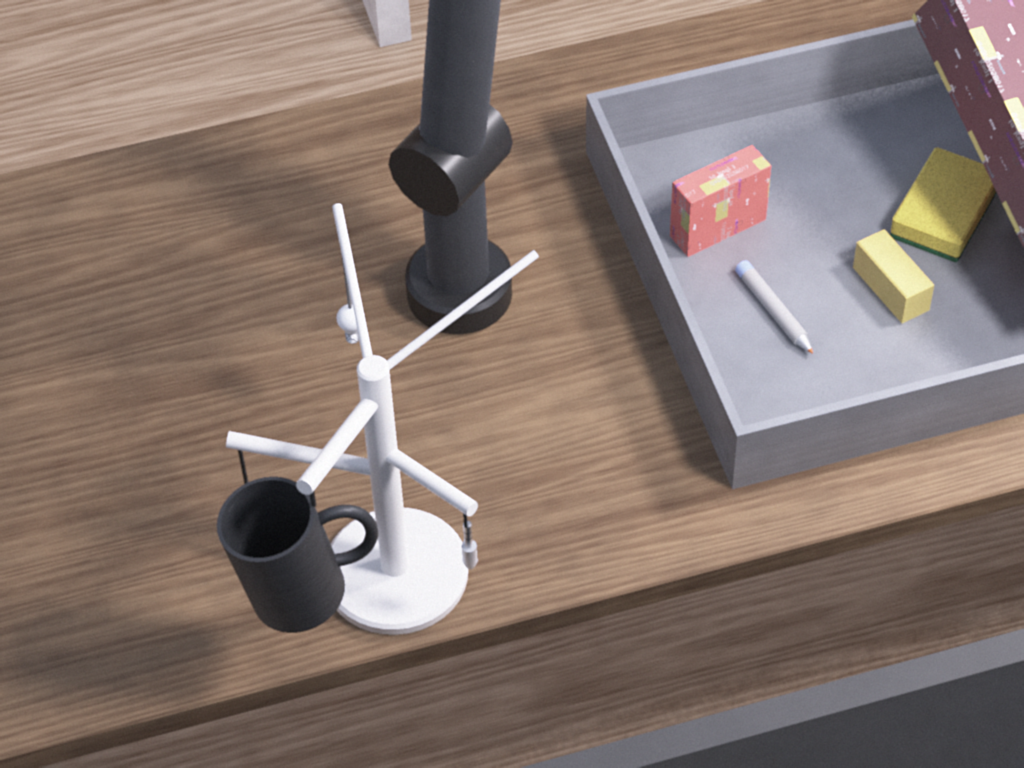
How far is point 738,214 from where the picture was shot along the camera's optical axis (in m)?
2.07

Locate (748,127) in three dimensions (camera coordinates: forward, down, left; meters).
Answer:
(2.170, -0.239, -0.221)

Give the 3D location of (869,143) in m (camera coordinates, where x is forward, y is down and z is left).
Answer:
(2.154, -0.223, -0.331)

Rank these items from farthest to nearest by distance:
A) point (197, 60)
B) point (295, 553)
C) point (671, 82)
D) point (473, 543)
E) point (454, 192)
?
point (197, 60)
point (671, 82)
point (454, 192)
point (473, 543)
point (295, 553)

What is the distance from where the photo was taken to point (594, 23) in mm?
3284

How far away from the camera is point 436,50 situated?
177.8cm

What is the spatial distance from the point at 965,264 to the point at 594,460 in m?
0.39

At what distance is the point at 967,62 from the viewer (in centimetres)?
194.1

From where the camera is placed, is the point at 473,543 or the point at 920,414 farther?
the point at 920,414

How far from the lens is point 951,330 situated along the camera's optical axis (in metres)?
2.02

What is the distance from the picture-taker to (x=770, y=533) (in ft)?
6.22

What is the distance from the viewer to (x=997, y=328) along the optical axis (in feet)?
6.62

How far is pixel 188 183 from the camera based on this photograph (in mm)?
2147

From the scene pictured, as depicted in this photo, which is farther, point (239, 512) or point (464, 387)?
point (464, 387)

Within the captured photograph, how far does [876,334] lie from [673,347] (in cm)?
17.7

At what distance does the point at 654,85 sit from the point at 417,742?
86.2cm

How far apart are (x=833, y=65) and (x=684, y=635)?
2.576 ft
